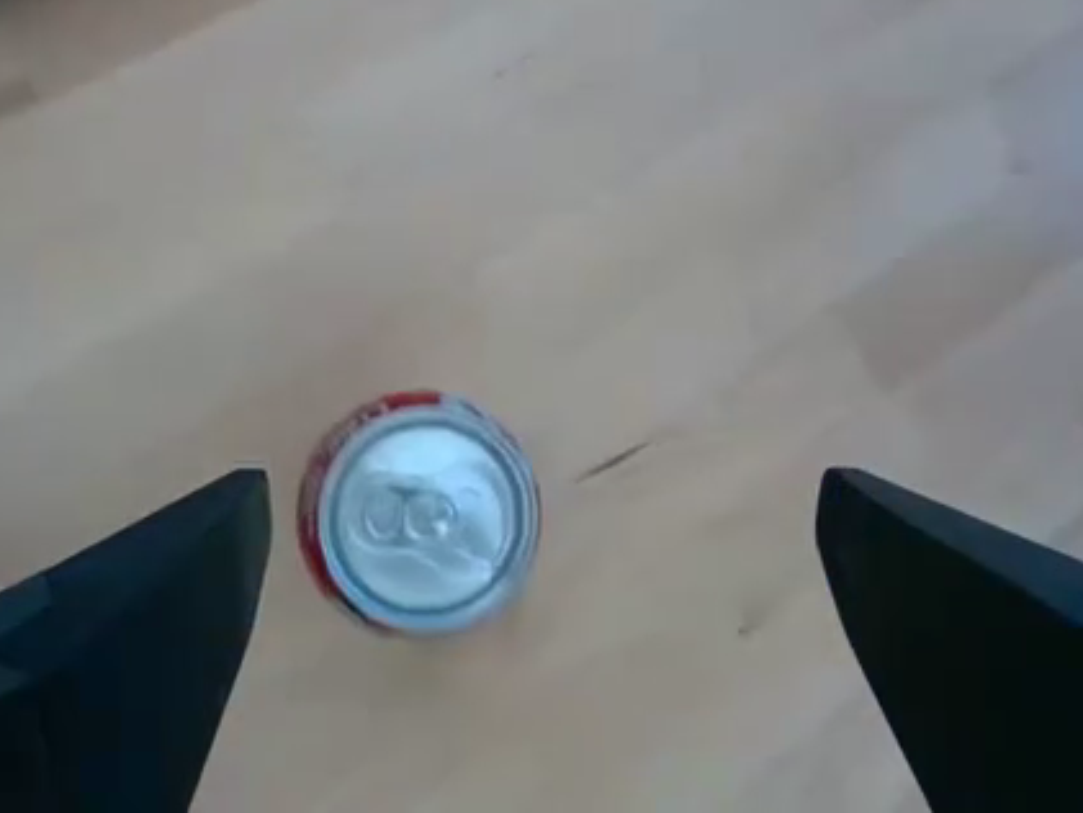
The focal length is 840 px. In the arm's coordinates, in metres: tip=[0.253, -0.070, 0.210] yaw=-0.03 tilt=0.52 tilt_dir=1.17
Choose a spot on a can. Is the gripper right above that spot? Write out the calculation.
Can: pixel (418, 502)
Where the gripper would land: (419, 488)
Offset right in the image ~ 0.000 m
Offset up in the image ~ -0.004 m
Image right, in the arm's axes = (cos(yaw), sin(yaw)) = (cos(-0.03), sin(-0.03)) = (1.000, -0.030)
Image up, in the arm's axes = (-sin(yaw), cos(yaw)) = (0.030, 1.000)
Move = offset right * image right + offset up * image up = 0.000 * (1.000, -0.030) + (-0.004) * (0.030, 1.000) = (0.000, -0.004) m
Target = tip + move = (0.253, -0.070) + (0.000, -0.004) = (0.253, -0.074) m
Distance to move = sqrt(0.000**2 + (-0.004)**2) = 0.004 m
Lined up (within 0.02 m)? 0.004 < 0.02, so yes
